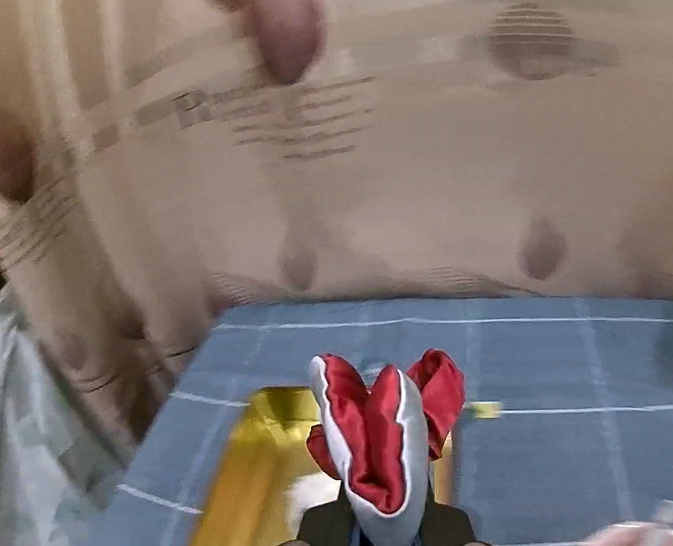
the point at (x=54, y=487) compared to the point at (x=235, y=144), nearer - The point at (x=235, y=144).
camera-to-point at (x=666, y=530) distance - 13 cm.
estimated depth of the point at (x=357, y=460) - 8 cm.
